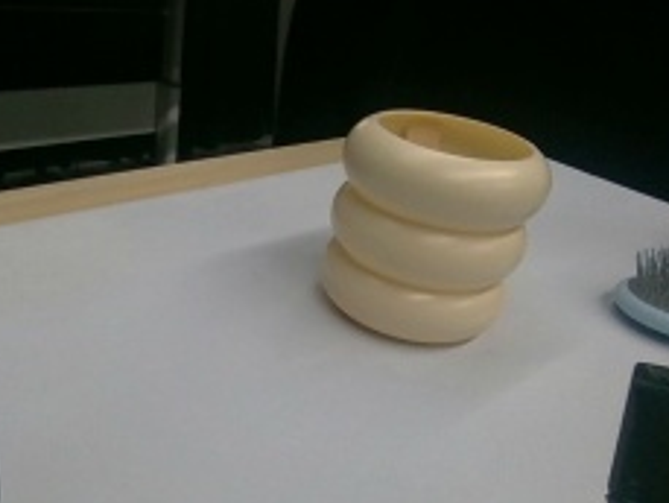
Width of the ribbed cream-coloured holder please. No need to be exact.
0.10 meters
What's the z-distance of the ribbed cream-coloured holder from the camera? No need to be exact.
0.28 meters
